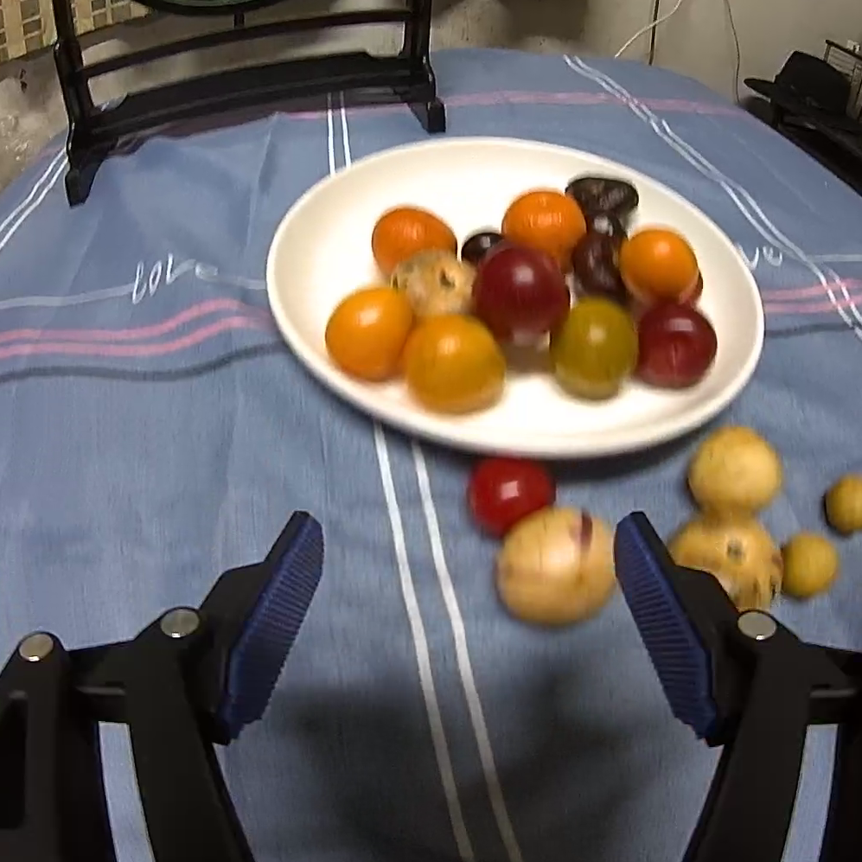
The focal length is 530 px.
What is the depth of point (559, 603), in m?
0.152
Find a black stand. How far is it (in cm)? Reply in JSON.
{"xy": [242, 84], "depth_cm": 41.8}
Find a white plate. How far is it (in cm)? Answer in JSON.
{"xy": [311, 239], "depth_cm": 27.5}
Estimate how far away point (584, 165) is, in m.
0.341
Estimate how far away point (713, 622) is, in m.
0.074
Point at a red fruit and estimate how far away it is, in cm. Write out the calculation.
Position in the image: (510, 494)
Edge pixels: (472, 513), (541, 466)
Apparent span = √((541 - 472)² + (513 - 466)²) = 83 px
Actual span ≈ 2.9 cm
Depth = focal length × actual span / apparent span = 530 × 2.9 / 83 = 18.5 cm
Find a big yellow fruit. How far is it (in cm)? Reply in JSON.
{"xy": [558, 565], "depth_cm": 15.2}
